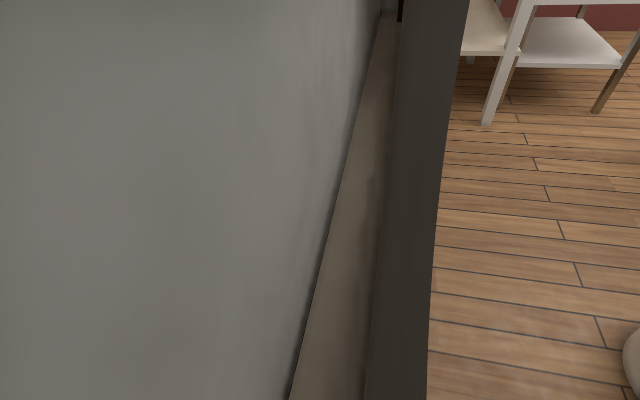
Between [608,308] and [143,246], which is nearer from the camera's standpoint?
[143,246]

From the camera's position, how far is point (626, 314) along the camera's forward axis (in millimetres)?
1201

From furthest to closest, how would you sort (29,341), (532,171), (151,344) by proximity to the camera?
(532,171) → (151,344) → (29,341)

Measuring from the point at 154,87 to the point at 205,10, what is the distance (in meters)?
0.147

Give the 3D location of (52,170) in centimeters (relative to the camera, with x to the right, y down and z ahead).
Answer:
(-20.3, -2.2, 24.2)

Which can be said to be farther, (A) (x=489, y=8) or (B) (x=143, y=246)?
(A) (x=489, y=8)

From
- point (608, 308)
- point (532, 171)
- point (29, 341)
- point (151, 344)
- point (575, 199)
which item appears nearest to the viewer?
point (29, 341)

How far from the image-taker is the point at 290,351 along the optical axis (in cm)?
105.3

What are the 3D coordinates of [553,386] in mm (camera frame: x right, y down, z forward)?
(772, 616, 1056)

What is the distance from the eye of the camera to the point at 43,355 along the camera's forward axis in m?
0.250

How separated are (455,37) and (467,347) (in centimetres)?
136.8

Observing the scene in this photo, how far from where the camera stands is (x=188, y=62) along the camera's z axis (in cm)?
38.7

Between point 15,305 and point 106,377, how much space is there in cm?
13.2

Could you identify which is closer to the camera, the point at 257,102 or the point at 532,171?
the point at 257,102

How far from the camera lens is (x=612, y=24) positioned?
295.9cm

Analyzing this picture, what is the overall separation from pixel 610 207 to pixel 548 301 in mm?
699

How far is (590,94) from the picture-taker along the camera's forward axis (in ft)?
7.445

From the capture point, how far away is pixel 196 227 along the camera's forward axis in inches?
17.33

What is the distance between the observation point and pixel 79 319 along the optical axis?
0.911 feet

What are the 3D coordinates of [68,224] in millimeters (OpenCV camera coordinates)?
(-204, 20, 259)

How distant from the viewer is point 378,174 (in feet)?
5.593

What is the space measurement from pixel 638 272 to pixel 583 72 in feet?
6.247

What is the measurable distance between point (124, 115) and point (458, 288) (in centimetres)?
134.3
